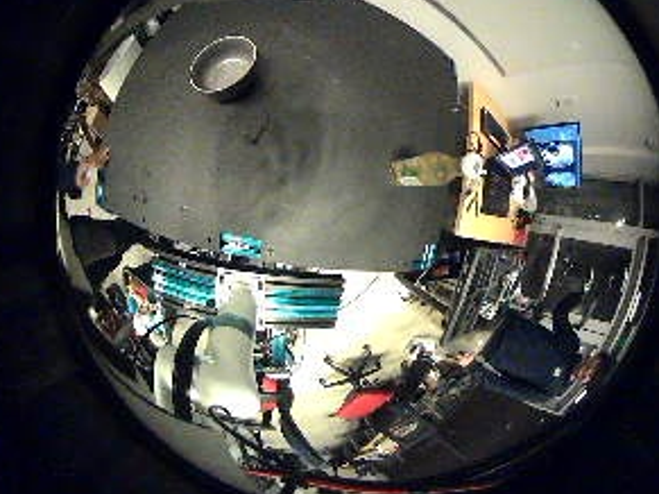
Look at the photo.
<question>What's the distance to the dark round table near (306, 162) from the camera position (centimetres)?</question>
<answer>34.4</answer>
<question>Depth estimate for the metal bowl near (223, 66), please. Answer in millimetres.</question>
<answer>222</answer>
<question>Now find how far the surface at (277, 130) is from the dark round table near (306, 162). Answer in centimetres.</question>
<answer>9.7</answer>
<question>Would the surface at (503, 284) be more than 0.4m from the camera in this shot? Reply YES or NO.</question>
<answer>YES.</answer>
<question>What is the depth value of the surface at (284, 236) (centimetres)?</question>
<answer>37.8</answer>
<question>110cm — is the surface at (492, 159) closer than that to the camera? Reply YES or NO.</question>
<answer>YES.</answer>
